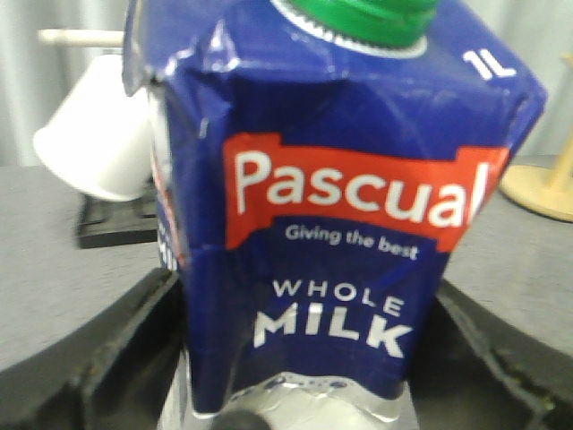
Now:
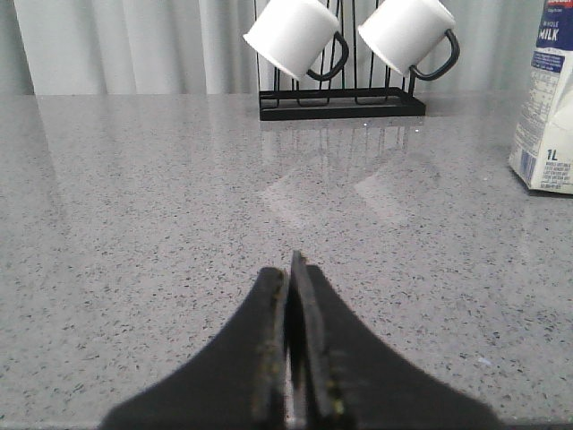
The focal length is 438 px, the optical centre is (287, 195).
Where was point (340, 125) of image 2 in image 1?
hidden
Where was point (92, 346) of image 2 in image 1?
out of view
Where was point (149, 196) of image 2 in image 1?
out of view
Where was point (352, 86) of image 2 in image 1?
hidden
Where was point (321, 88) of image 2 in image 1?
hidden
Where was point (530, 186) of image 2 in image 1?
out of view
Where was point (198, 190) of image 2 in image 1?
out of view
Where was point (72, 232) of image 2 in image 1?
out of view
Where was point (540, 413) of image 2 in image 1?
out of view
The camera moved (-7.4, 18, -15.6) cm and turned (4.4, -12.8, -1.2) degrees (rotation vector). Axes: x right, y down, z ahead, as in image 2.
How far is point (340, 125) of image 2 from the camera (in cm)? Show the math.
Match in image 1: hidden, so can't triangulate
Depth ~ 56.2 cm
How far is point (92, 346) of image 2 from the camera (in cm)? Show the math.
Match in image 1: out of view, so can't triangulate
Depth ~ 21.3 cm
